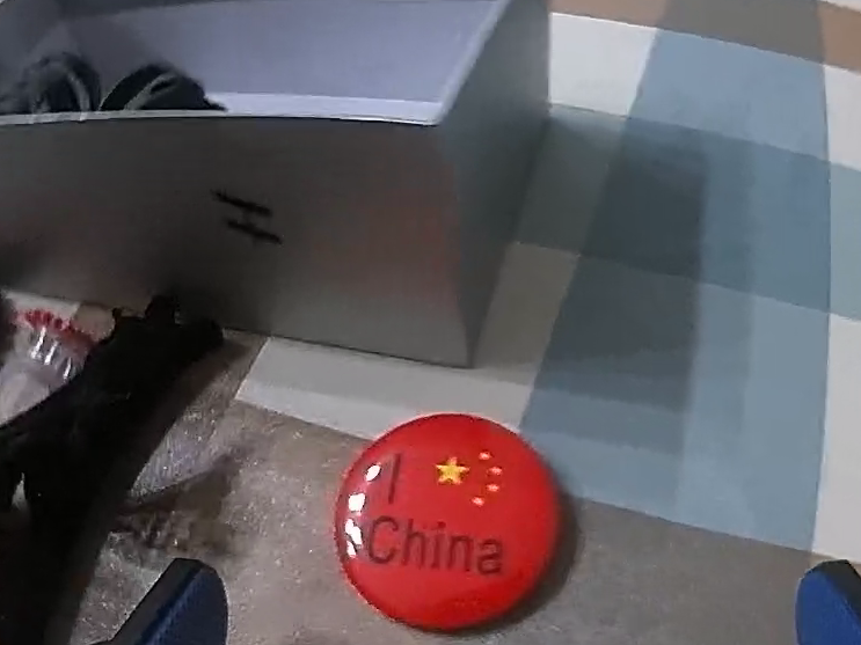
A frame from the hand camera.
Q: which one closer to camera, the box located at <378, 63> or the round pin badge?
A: Closer: the round pin badge
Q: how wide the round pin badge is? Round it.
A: I'd estimate 4cm.
